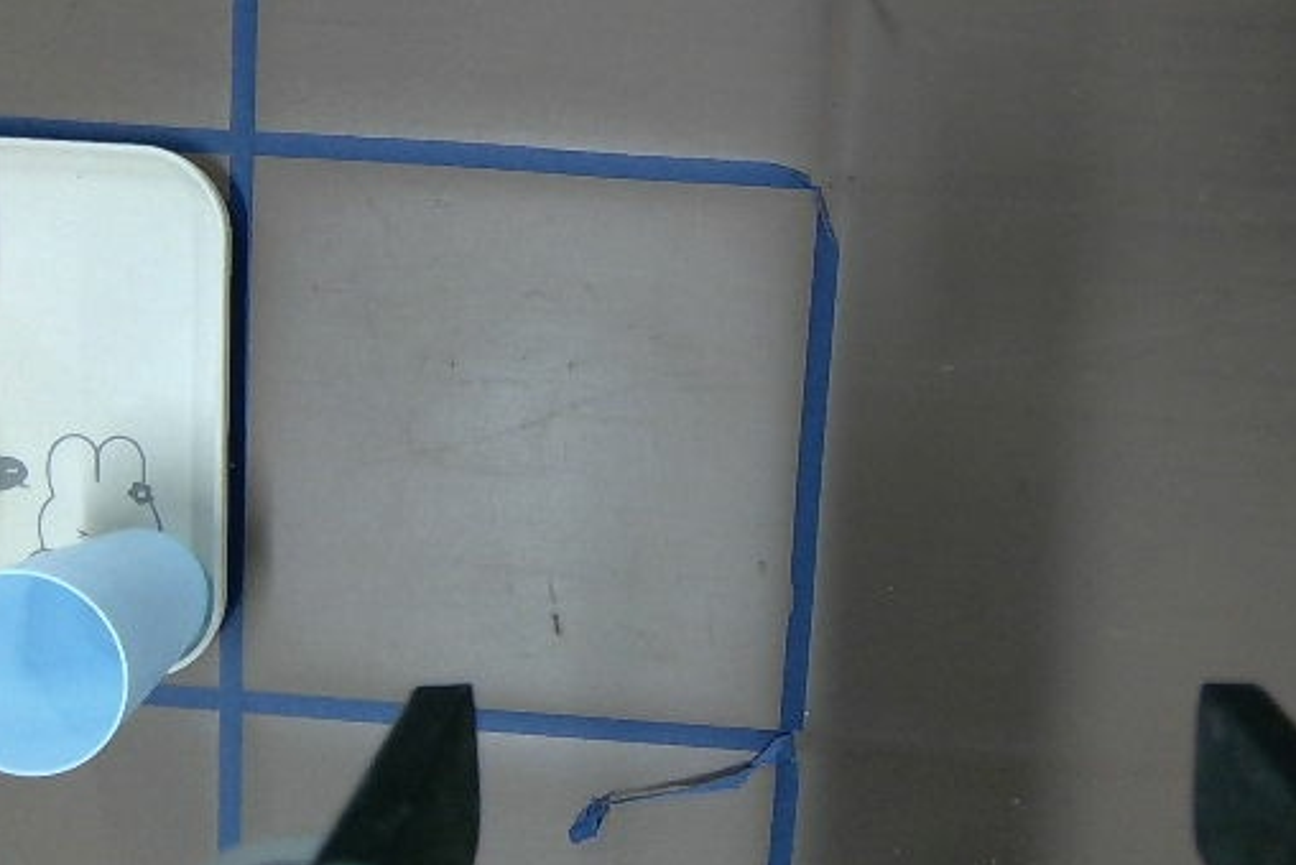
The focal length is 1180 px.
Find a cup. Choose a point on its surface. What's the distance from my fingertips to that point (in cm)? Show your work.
Where the fingertips would meet: at (848, 707), depth ≈ 16.0 cm
Cup: at (62, 641), depth ≈ 47.7 cm
Ahead = object depth - fingertip depth = 47.7 - 16.0 = 31.7 cm
Right of the fingertips ≈ -29.3 cm
Down from the fingertips ≈ 8.8 cm
Distance = sqrt(ahead^2 + right^2 + down^2) = sqrt(31.7^2 + (-29.3)^2 + 8.8^2) = 44.1 cm
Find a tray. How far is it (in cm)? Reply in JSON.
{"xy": [82, 322], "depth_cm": 48.8}
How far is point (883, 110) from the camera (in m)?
0.472
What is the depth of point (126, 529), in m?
0.498
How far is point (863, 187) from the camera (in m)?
0.476
